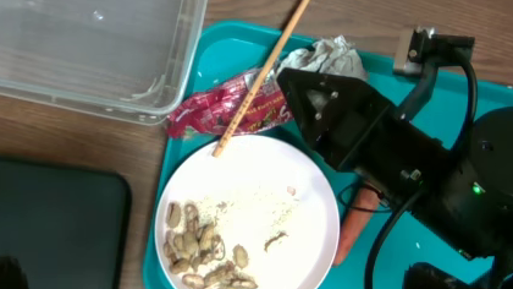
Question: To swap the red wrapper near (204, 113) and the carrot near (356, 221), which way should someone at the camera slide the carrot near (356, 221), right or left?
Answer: left

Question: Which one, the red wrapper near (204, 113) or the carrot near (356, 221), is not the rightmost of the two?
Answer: the red wrapper

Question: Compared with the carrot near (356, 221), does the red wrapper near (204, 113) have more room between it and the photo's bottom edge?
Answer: yes

